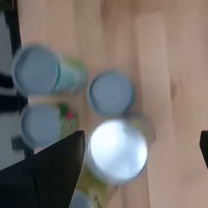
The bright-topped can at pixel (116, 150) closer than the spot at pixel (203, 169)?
yes
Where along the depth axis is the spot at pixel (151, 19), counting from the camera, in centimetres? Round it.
27
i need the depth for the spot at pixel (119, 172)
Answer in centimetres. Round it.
19
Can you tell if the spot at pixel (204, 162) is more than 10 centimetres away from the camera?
yes
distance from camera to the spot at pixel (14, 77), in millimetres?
242
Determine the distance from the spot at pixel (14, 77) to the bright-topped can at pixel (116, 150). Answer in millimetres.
152
